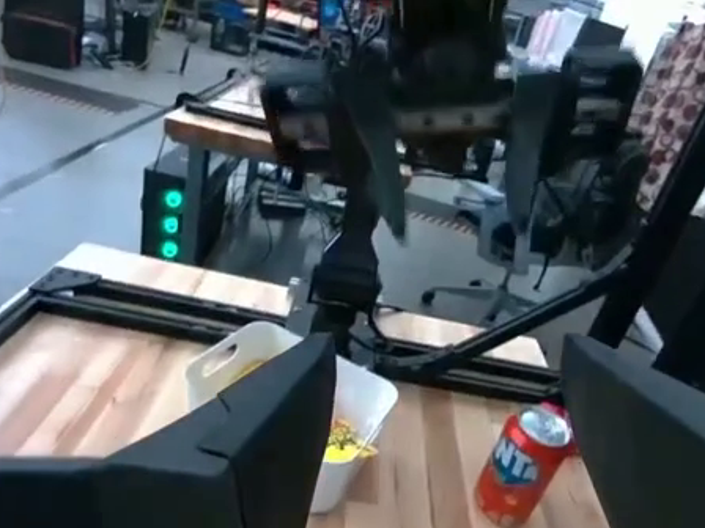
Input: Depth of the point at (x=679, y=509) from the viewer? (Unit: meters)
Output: 0.063 m, roughly.
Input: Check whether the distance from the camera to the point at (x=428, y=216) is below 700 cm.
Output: yes
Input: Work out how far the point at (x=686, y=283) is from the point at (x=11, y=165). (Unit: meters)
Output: roughly 3.707 m
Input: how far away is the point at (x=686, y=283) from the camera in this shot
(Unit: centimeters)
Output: Roughly 226.6 cm from the viewpoint.
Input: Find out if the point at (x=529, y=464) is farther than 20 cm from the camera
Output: yes
